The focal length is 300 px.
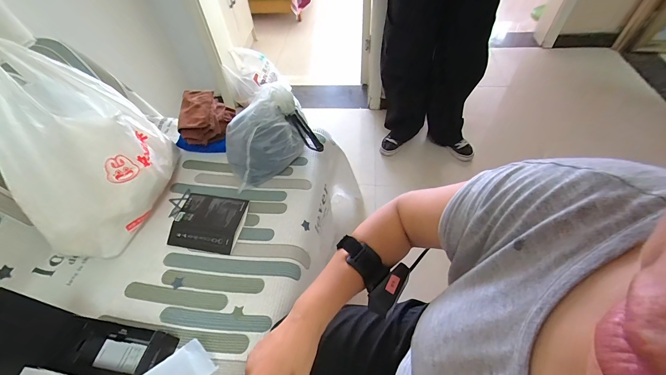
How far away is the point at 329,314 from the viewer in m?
0.35

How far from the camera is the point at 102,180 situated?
2.268 feet

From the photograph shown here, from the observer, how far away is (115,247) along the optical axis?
741 millimetres

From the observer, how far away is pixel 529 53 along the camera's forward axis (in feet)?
7.04

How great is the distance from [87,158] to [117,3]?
1177 millimetres

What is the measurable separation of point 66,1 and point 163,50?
441mm

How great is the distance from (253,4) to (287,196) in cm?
204.5

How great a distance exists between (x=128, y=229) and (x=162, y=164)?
0.19 m

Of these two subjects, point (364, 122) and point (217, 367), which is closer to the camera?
point (217, 367)

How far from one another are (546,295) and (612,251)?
0.05 metres

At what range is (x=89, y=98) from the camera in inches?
27.54

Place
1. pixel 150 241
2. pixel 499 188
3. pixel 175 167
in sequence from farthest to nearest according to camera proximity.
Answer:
pixel 175 167
pixel 150 241
pixel 499 188

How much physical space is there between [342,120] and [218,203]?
121.2 cm

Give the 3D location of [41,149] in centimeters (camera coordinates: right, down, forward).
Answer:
(-60.0, -7.9, 61.3)

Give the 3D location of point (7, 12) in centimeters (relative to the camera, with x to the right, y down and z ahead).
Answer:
(-83.0, -44.5, 75.7)

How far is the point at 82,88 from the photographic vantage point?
69.1 cm

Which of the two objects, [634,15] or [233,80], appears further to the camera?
[634,15]

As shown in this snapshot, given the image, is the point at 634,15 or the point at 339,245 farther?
the point at 634,15

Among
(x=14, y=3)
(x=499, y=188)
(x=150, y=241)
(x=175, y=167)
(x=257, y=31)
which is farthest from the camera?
(x=257, y=31)

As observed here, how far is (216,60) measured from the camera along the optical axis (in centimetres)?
157.4

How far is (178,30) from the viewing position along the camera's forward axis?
1.45 m

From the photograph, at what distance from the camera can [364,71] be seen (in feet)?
6.08

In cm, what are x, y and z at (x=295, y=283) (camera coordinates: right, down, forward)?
(-9.1, 23.2, 72.0)
